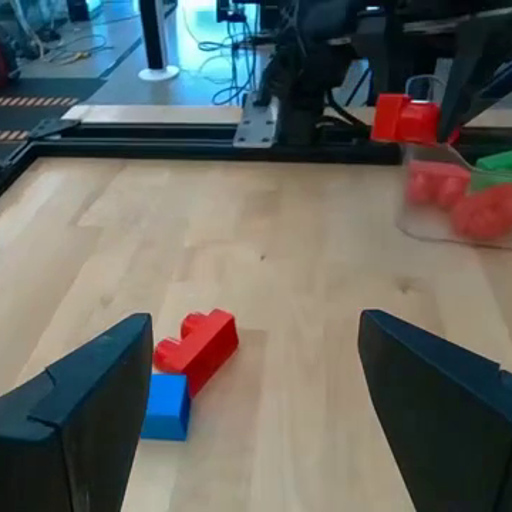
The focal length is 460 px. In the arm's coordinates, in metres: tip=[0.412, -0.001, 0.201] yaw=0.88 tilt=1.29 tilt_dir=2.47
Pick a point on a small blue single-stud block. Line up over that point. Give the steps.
Small blue single-stud block: at (167, 420)
Going straight down, the gripper lands: below the picture
Gap right in the picture ≈ -0.050 m
Gap up in the picture ≈ 0.101 m
Picture right, in the arm's axes = (cos(yaw), sin(yaw)) = (cos(0.88), sin(0.88)) = (0.637, 0.771)
Picture up, in the arm's axes = (-sin(yaw), cos(yaw)) = (-0.771, 0.637)
Move = gap right × picture right + gap up × picture up = -0.050 × (0.637, 0.771) + 0.101 × (-0.771, 0.637) = (-0.110, 0.026) m
New position = tip + move = (0.412, -0.001) + (-0.110, 0.026) = (0.302, 0.025) m
Distance to move = √((-0.110)² + 0.026²) = 0.113 m
Lined up to begin with (within 0.02 m)? 0.113 ≥ 0.02, so no
